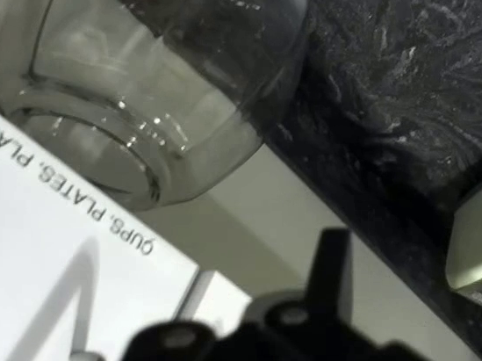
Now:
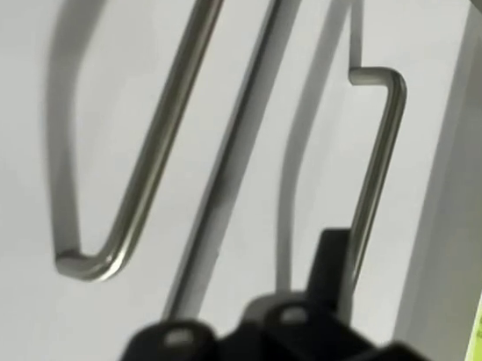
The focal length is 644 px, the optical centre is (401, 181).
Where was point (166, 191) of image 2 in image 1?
out of view
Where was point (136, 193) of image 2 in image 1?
out of view
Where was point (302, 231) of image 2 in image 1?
out of view
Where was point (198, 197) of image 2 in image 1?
out of view
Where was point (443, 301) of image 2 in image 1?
out of view
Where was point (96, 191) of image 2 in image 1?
out of view
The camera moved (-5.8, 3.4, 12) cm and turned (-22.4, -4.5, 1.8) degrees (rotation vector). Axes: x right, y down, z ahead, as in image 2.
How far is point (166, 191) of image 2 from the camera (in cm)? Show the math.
Match in image 1: out of view, so can't triangulate
Depth by eye ≈ 22.0 cm
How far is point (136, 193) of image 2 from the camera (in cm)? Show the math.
Match in image 1: out of view, so can't triangulate
Depth by eye ≈ 18.2 cm
